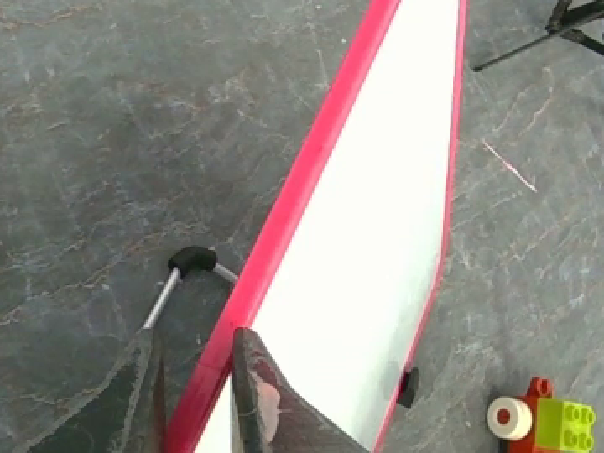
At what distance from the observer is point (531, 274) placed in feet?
1.83

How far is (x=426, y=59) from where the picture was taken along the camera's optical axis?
24.3cm

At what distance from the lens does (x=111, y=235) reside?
13.49 inches

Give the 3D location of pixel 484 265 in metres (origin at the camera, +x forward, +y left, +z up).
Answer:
(0.524, -0.124, -0.028)

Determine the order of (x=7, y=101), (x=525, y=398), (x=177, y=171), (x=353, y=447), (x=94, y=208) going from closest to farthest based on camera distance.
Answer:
(x=353, y=447) → (x=7, y=101) → (x=94, y=208) → (x=177, y=171) → (x=525, y=398)

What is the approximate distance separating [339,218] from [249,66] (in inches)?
9.23

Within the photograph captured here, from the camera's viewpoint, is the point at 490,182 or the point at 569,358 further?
the point at 569,358

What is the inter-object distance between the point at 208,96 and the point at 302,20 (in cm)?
8.8

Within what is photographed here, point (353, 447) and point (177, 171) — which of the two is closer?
point (353, 447)

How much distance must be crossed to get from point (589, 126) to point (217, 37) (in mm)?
366

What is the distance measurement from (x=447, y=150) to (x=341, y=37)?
0.501 ft

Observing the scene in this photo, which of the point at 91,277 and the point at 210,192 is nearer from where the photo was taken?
the point at 91,277

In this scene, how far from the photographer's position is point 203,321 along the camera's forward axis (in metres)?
0.37

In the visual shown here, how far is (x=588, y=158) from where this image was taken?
0.62 m

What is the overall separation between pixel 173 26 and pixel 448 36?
0.17 meters

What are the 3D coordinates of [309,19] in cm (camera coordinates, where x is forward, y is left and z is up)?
(44.2, -0.3, 12.4)

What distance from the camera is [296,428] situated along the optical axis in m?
0.09

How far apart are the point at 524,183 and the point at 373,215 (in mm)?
358

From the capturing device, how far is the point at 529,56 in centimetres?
58.6

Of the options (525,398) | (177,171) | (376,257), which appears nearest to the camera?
(376,257)

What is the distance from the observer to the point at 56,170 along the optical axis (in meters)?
0.33

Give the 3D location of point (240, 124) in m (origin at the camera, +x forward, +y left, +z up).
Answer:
(0.401, 0.035, 0.056)

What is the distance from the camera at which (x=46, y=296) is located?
12.53 inches
